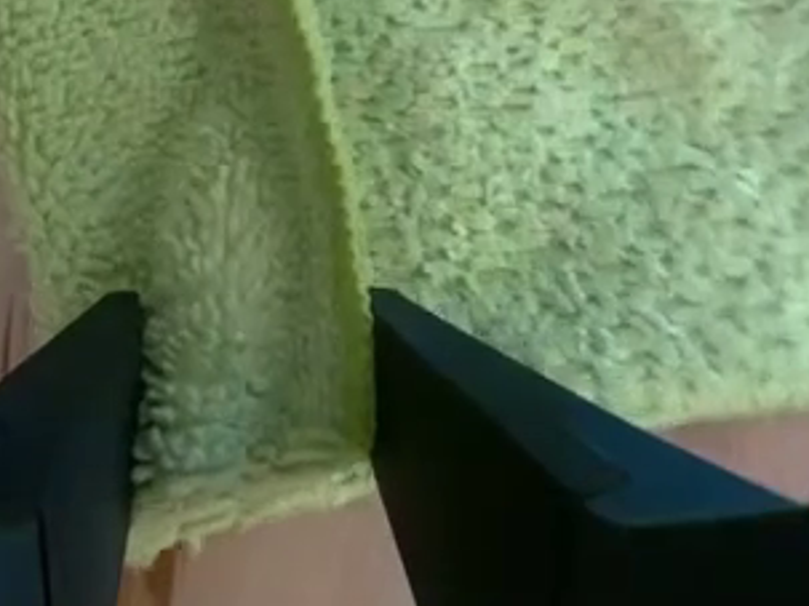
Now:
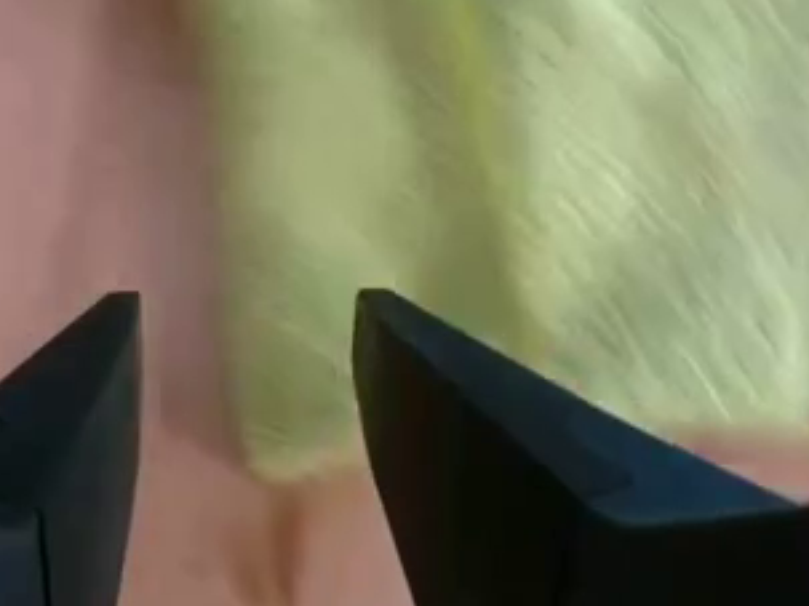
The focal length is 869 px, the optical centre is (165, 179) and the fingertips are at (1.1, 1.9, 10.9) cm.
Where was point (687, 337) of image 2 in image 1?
[660, 291]
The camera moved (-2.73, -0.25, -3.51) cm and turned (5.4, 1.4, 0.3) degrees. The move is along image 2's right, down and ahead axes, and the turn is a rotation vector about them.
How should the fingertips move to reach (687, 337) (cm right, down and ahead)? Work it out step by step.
Same point in image 1: (660, 291)
Lens distortion: small
Corrected for the turn = (660, 291) rotated by (-5.4, -1.4, -0.3) degrees = (641, 371)
Disparity in x = 641 - 687 = -46 px
Pixels from centre = 641 - 165 = 476 px
Depth = (focal length * move right - pixels from centre * move ahead) / disparity = (869 * (-2.73) - 476 * (-3.51)) / (-46) = (-2372.37 - (-1670.76)) / (-46) = -701.61 / (-46) = 15.3 cm
Right of the camera = (x - centre x) * depth / focal length = (687 - 165) * 15.3 / 869 = 9.2 cm
Down from the camera = (y - centre y) * depth / focal length = (337 - 179) * 15.3 / 869 = 2.8 cm
Offset = (right, down, depth) - fingertips = (9.2, 2.8, 15.3) - (1.1, 1.9, 10.9) = (8.1, 0.9, 4.4) cm
Is that point where the fingertips would close? no
